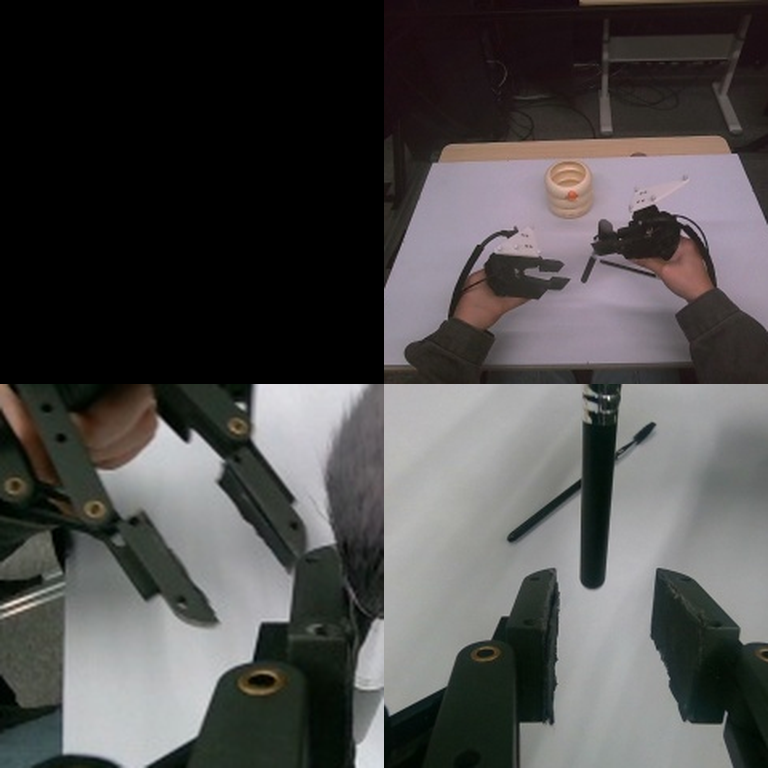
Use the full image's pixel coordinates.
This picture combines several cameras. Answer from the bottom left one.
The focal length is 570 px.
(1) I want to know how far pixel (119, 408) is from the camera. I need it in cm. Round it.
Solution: Approx. 22 centimeters.
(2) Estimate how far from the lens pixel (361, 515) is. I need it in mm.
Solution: Approx. 74 millimeters.
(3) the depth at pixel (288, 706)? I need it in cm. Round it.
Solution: Approx. 7 centimeters.
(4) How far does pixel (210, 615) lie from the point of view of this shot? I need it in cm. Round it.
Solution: Approx. 18 centimeters.
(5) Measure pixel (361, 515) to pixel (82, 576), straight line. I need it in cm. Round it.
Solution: Approx. 30 centimeters.
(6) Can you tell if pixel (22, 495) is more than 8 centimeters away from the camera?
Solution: Yes.
